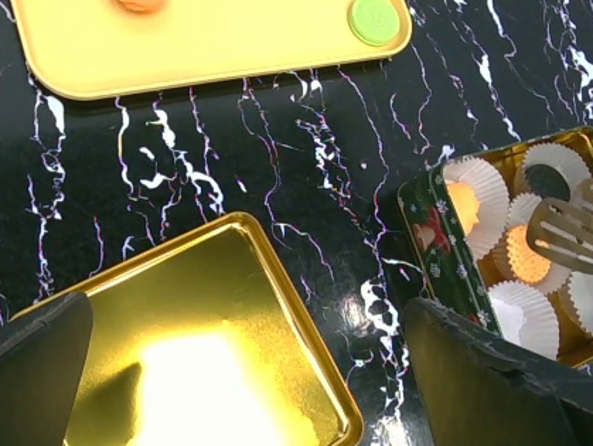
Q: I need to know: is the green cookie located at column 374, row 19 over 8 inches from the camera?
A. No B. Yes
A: B
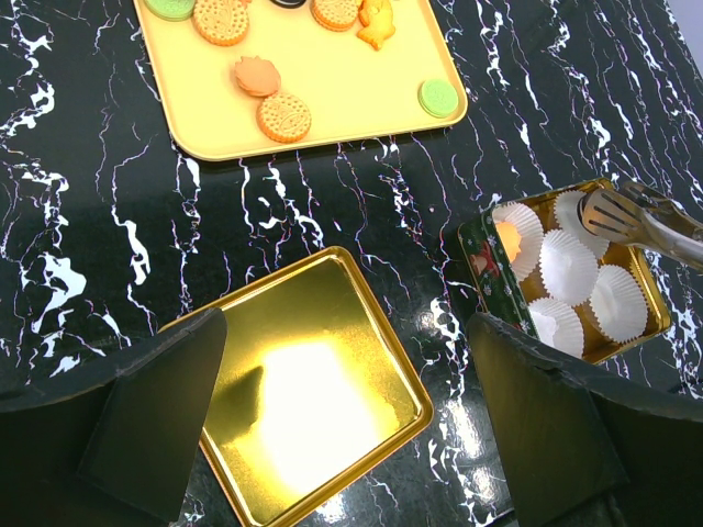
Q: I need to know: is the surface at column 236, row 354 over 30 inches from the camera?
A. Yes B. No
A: B
